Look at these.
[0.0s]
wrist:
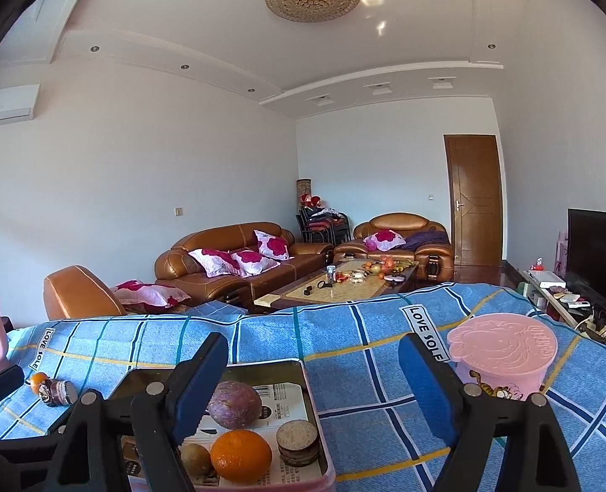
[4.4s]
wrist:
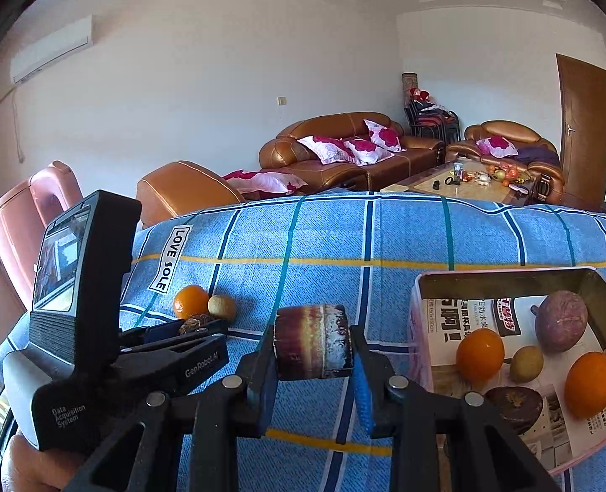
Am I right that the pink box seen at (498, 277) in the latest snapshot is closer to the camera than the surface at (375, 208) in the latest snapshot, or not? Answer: Yes.
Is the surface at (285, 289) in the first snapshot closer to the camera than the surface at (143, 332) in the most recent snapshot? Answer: No.
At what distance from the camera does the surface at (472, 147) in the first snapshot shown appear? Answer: Approximately 330 cm.
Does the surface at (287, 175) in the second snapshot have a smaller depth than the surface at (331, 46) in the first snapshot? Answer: Yes.
